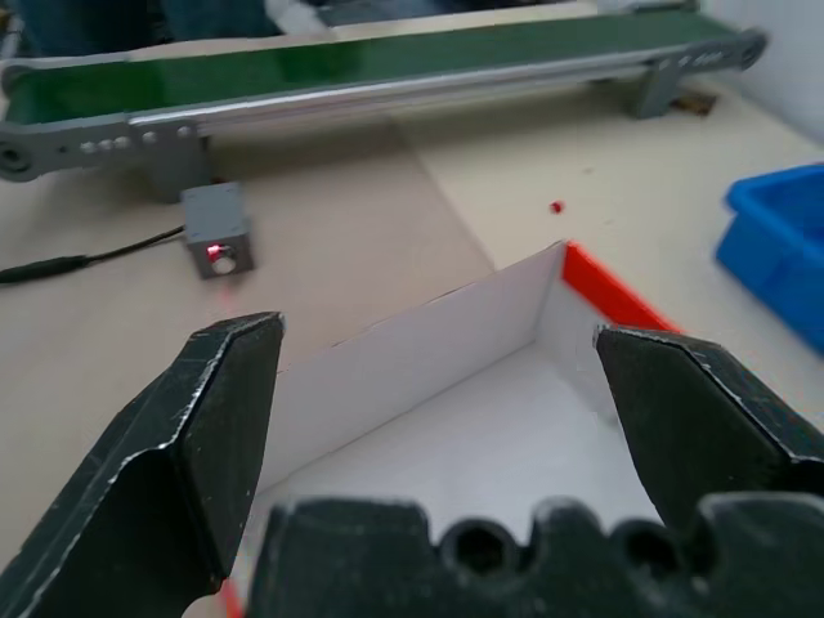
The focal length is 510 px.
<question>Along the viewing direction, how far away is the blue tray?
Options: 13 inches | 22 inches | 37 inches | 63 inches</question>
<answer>13 inches</answer>
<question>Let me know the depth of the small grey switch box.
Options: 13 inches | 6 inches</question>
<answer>13 inches</answer>
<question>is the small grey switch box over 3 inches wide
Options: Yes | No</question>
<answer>No</answer>
